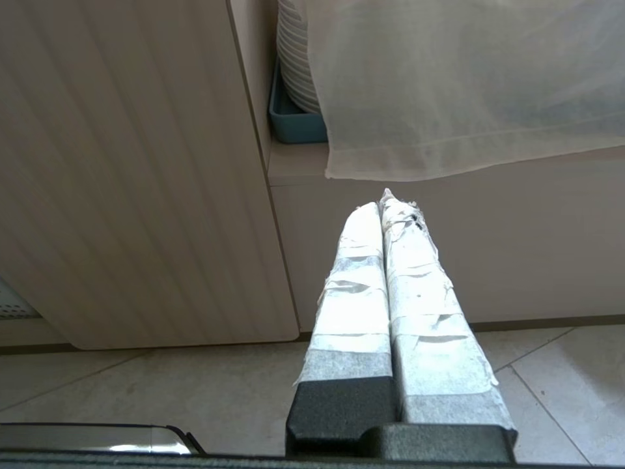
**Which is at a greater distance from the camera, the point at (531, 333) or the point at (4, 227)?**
the point at (531, 333)

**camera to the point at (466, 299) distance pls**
roughly 0.687 m

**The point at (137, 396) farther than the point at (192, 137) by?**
roughly 0.320 m

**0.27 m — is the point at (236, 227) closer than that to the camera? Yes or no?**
no

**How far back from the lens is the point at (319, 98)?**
roughly 0.489 m

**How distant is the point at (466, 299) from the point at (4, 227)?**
roughly 0.671 m

